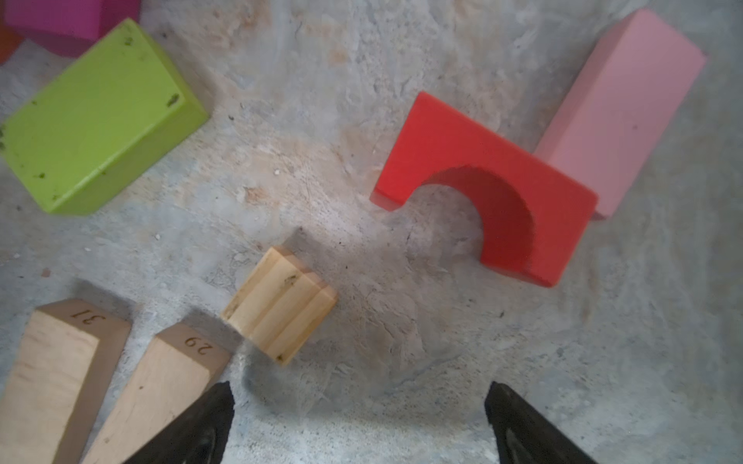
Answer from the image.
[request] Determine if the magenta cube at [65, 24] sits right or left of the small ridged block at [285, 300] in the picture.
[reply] left
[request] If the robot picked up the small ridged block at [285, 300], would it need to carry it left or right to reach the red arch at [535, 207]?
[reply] right
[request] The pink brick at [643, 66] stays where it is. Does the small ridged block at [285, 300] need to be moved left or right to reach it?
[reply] right
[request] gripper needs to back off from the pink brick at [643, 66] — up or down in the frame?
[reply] down
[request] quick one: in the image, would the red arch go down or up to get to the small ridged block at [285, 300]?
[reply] down
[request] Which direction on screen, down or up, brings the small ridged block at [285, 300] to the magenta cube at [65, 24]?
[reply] up
